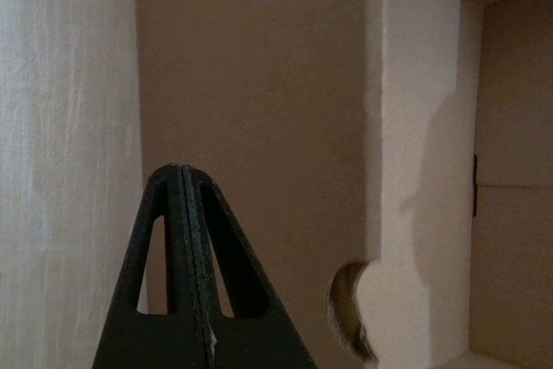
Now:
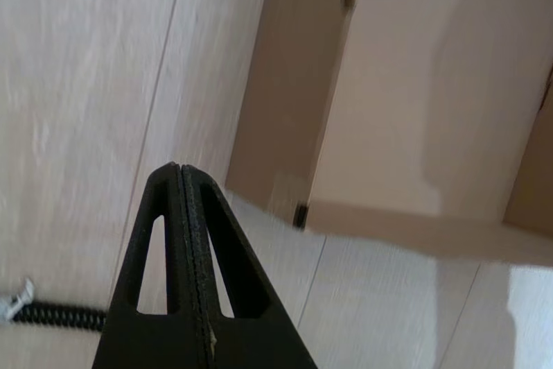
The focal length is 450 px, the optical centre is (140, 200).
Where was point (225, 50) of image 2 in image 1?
[63, 316]
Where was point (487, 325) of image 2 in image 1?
out of view
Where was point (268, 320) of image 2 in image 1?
on the gripper
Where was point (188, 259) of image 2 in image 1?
on the gripper
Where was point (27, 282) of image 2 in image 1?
out of view
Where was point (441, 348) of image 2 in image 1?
out of view
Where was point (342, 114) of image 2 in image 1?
hidden
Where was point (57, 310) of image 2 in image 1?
out of view
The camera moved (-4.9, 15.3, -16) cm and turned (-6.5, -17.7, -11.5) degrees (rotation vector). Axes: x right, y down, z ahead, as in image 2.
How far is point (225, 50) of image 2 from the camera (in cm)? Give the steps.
Match in image 1: (63, 316)
Lens distortion: small
Without the rotation = (63, 316) rotated by (6.5, 17.7, 11.5) degrees = (187, 259)
Disparity in y = 259 - 50 = 209 px
Pixels from centre = 259 - 200 = 59 px
Depth = (focal length × move down - pixels from centre × move ahead) / disparity = (450 × 15.3 - 59 × (-16)) / 209 = (6885 - (-944)) / 209 = 7829 / 209 = 37.5 cm
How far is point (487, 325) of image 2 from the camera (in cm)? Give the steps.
Match in image 1: out of view, so can't triangulate
Depth ≈ 50.3 cm
